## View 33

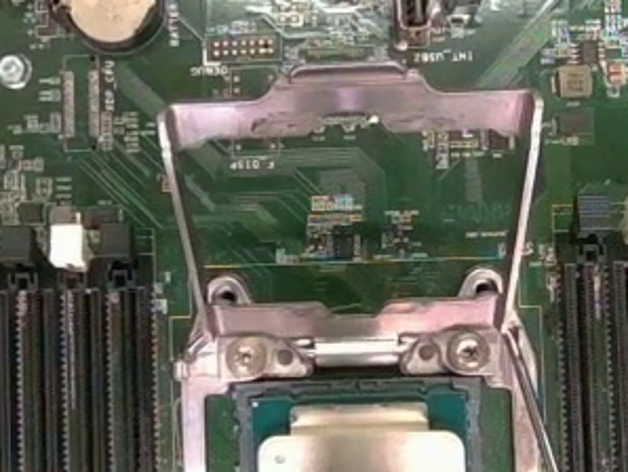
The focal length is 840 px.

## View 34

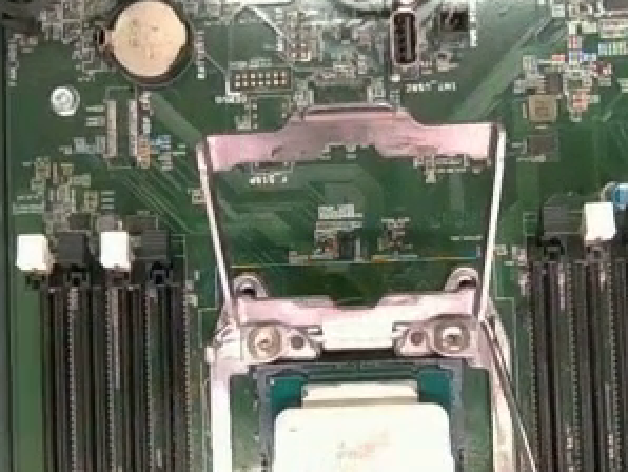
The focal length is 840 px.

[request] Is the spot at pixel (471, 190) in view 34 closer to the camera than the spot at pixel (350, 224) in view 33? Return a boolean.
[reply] False
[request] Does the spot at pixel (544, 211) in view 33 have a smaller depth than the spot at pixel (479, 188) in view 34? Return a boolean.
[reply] True
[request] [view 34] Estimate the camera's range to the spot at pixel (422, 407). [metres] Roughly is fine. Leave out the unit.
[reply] 0.20
